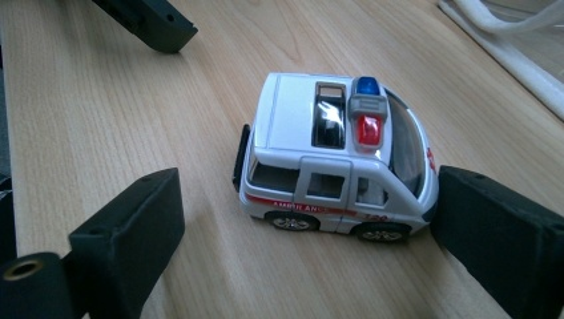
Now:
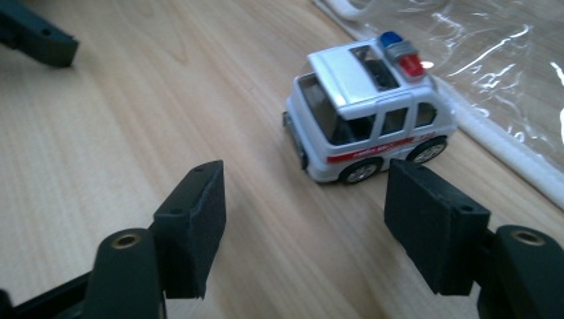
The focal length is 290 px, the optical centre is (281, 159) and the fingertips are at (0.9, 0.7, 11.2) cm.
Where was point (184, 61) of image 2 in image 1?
[297, 60]
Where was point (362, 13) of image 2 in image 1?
[516, 27]
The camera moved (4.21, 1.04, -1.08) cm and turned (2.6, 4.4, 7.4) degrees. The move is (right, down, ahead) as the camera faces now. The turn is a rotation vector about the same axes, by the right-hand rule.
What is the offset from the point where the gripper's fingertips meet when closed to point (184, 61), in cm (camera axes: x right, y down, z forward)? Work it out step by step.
Match in image 1: (297, 60)
Lens distortion: small
Without the rotation = (297, 60) rotated by (-2.6, -4.4, -7.4) degrees = (263, 75)
Disparity in x = 263 - 184 = 79 px
Pixels from centre = 263 - 281 = -18 px
Depth = (focal length × move right - pixels from centre × move ahead) / disparity = (290 × 4.21 - (-18) × (-1.08)) / 79 = (1220.9 - 19.44) / 79 = 1201.46 / 79 = 15.2 cm
Right of the camera = (x - centre x) × depth / focal length = (184 - 281) × 15.2 / 290 = -5.1 cm
Down from the camera = (y - centre y) × depth / focal length = (61 - 159) × 15.2 / 290 = -5.1 cm
Offset = (right, down, depth) - fingertips = (-5.1, -5.1, 15.2) - (0.9, 0.7, 11.2) = (-6.0, -5.8, 4.0) cm
Is that point where the fingertips would close? no
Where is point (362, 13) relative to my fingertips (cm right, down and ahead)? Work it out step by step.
Match in image 1: (516, 27)
Lens distortion: small
Without the rotation = (516, 27) rotated by (-2.6, -4.4, -7.4) degrees = (461, 24)
Disparity in x = 461 - 362 = 99 px
Pixels from centre = 461 - 281 = 180 px
Depth = (focal length × move right - pixels from centre × move ahead) / disparity = (290 × 4.21 - 180 × (-1.08)) / 99 = (1220.9 - (-194.4)) / 99 = 1415.3 / 99 = 14.3 cm
Right of the camera = (x - centre x) × depth / focal length = (362 - 281) × 14.3 / 290 = 4.0 cm
Down from the camera = (y - centre y) × depth / focal length = (13 - 159) × 14.3 / 290 = -7.2 cm
Offset = (right, down, depth) - fingertips = (4.0, -7.2, 14.3) - (0.9, 0.7, 11.2) = (3.1, -7.9, 3.1) cm
Is that point where the fingertips would close? no
